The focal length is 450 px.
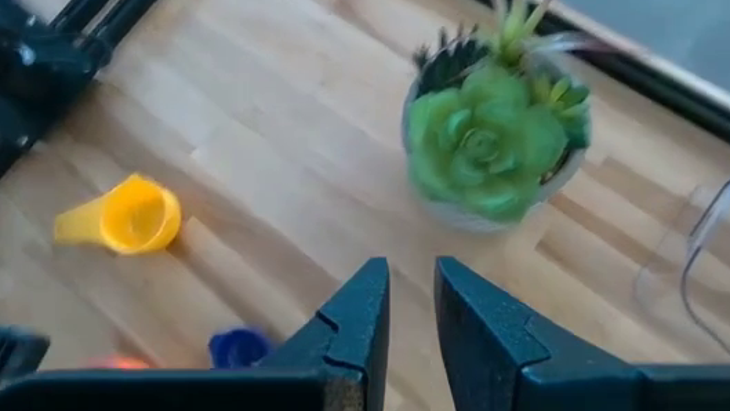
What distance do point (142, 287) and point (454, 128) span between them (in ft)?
1.196

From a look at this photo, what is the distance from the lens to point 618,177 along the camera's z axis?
41.1 cm

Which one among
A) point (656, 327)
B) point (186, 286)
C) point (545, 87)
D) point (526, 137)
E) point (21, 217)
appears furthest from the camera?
point (21, 217)

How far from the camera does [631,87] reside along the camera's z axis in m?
0.427

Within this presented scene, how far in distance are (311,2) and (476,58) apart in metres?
0.286

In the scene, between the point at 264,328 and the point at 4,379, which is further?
the point at 264,328

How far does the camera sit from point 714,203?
39.3 cm

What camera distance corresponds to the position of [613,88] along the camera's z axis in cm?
42.9

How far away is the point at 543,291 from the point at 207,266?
0.326 m

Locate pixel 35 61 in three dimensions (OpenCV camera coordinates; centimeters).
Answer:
(-35.1, -15.3, 47.4)

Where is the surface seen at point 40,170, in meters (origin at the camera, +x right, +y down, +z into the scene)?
(-0.371, -0.040, 0.513)

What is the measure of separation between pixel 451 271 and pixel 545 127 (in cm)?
20.8

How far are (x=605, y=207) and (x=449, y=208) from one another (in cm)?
17.6

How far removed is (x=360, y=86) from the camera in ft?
1.548

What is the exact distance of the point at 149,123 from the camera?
50.4 centimetres

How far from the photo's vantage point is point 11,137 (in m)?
0.490

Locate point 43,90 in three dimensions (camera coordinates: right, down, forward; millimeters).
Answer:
(-357, -128, 495)

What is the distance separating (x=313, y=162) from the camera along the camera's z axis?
0.462m

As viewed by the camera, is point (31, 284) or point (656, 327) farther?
point (31, 284)

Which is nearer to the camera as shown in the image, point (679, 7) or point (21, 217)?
point (679, 7)

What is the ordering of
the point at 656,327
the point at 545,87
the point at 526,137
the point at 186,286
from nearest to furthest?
the point at 526,137
the point at 545,87
the point at 656,327
the point at 186,286

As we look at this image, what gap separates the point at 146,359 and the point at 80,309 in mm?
94

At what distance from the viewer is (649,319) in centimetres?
38.3
